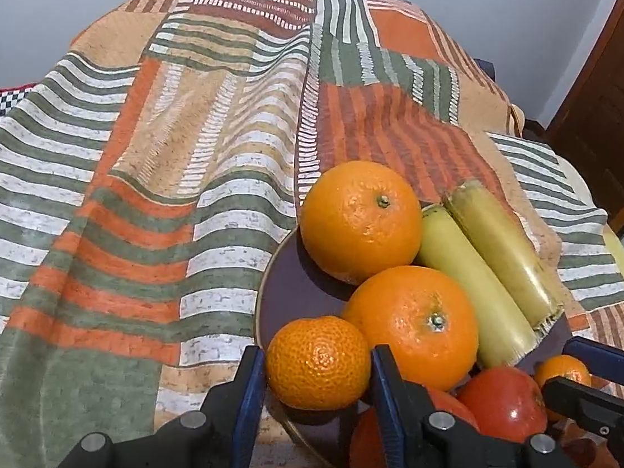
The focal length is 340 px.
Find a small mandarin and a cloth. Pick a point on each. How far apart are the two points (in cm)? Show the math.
Small mandarin: pixel (318, 362), depth ≈ 10.4 cm
Cloth: pixel (96, 187), depth ≈ 17.7 cm
Difference in the image plane ≈ 16.0 cm
Depth difference = 17.7 - 10.4 = 7.3 cm
Total distance = √(difference in the image plane² + depth difference²) = √(16.0² + 7.3²) = 17.6 cm
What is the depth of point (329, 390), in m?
0.10
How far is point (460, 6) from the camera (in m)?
1.10
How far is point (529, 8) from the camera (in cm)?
109.9
